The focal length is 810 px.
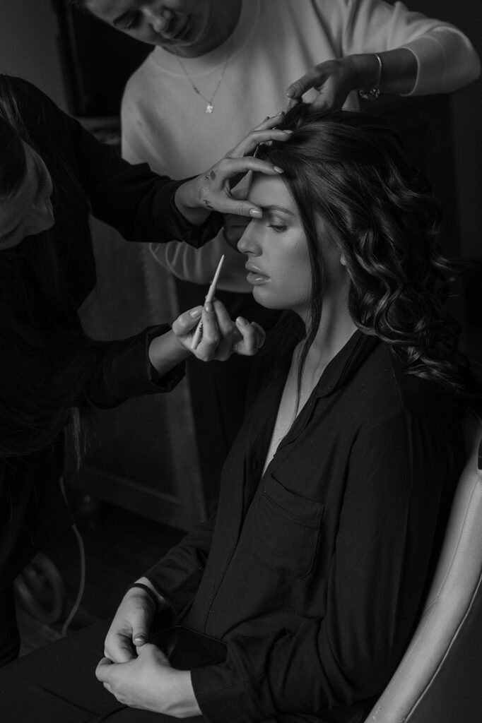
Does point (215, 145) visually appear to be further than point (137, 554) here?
No

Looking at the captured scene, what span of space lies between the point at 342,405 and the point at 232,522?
0.28 metres

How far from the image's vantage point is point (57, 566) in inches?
92.7

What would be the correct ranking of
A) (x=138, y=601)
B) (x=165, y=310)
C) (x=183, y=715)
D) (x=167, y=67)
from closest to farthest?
(x=183, y=715)
(x=138, y=601)
(x=167, y=67)
(x=165, y=310)

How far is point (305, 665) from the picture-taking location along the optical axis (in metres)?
1.05

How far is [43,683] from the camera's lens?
4.19 feet

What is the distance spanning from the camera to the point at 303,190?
113cm

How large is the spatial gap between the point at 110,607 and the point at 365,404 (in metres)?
1.33

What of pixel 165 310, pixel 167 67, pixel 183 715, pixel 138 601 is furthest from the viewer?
pixel 165 310

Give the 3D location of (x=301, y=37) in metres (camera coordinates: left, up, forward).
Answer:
(-0.11, 0.58, 1.44)

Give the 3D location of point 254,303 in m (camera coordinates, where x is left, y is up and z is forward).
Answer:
(-0.03, 0.12, 1.65)

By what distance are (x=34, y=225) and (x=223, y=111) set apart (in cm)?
46

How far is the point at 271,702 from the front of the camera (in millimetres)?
1060

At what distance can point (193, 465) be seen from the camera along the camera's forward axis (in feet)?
6.77

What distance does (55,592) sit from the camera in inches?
87.1

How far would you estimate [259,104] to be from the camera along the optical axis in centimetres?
147

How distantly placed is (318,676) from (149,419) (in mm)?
1184

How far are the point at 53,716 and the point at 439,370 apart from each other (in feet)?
2.57

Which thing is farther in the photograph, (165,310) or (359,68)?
(165,310)

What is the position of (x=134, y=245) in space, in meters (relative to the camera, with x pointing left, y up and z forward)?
(0.27, 0.30, 2.06)

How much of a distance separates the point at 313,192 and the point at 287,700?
26.9 inches

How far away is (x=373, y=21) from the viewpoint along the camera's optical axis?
1.42 metres

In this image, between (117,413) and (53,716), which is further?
(117,413)
